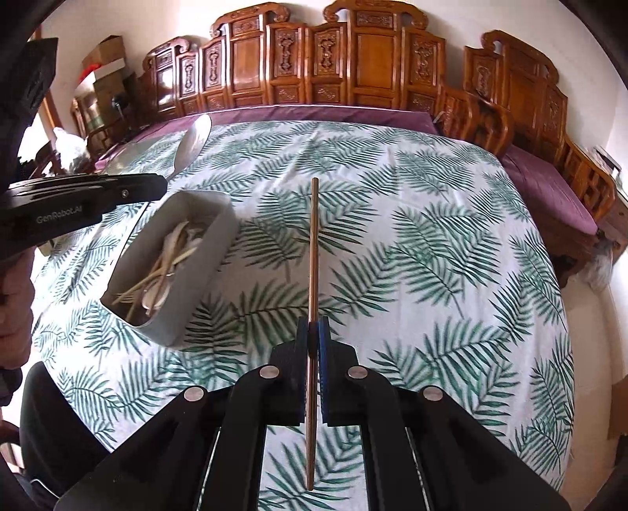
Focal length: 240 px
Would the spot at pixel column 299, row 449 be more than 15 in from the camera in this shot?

no

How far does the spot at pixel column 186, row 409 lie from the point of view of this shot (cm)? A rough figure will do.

6

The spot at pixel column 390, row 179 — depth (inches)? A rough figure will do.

15

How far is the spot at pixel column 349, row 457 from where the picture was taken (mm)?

160

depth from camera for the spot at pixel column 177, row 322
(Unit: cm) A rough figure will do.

23

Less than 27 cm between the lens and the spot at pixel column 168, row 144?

no

